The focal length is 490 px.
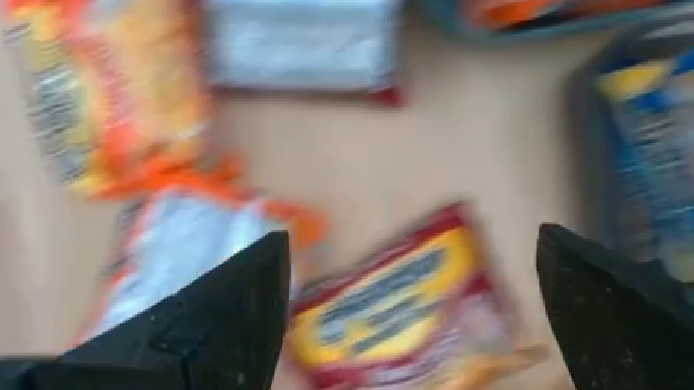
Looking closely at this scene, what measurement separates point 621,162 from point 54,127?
1.129 ft

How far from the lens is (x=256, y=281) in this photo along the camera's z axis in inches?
3.23

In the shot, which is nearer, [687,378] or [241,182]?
[687,378]

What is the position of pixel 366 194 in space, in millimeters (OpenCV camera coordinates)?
(13, -1, 327)

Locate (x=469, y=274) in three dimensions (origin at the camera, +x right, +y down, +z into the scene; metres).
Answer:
(0.075, 0.048, 0.297)

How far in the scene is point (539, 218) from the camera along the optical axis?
32.7 cm

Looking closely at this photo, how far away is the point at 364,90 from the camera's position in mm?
306

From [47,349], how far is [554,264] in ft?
1.113

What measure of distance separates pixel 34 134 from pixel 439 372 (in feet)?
0.980

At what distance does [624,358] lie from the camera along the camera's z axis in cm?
7.5

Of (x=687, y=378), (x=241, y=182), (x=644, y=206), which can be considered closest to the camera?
(x=687, y=378)

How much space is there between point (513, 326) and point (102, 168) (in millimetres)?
269

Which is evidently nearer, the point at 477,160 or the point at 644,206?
the point at 644,206

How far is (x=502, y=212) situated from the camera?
0.327 metres

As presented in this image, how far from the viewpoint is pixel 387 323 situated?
295mm

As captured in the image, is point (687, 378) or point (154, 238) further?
point (154, 238)

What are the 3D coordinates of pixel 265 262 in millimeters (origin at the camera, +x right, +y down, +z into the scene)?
(-14, 12, 87)

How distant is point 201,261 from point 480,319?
167 mm

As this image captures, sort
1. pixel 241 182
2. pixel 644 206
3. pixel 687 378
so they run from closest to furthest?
pixel 687 378, pixel 644 206, pixel 241 182

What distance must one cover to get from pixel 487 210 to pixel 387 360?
11.7 centimetres

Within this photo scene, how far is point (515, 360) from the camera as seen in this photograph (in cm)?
29.9

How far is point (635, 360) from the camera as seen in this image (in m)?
0.072

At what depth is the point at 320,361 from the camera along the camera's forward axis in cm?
30.0
